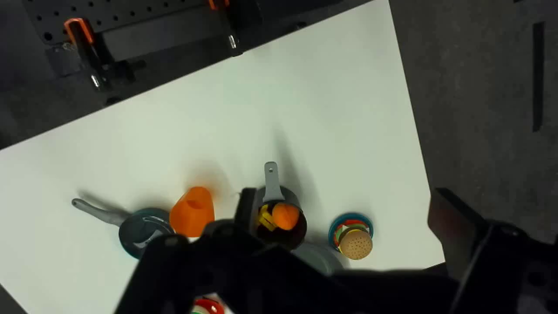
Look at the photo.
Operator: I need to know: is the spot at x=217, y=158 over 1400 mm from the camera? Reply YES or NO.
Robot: NO
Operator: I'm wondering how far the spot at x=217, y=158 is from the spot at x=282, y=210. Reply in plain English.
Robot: Going straight from the spot at x=282, y=210 to the spot at x=217, y=158 covers 17.8 cm.
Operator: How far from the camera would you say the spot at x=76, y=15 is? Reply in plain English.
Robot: The distance from the camera to the spot at x=76, y=15 is 45.7 cm.
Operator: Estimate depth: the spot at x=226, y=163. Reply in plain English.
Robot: The spot at x=226, y=163 is at a depth of 62.7 cm.
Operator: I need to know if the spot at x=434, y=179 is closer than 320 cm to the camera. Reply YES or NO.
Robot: YES
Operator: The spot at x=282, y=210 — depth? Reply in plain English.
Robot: Looking through the camera, the spot at x=282, y=210 is about 52.8 cm away.
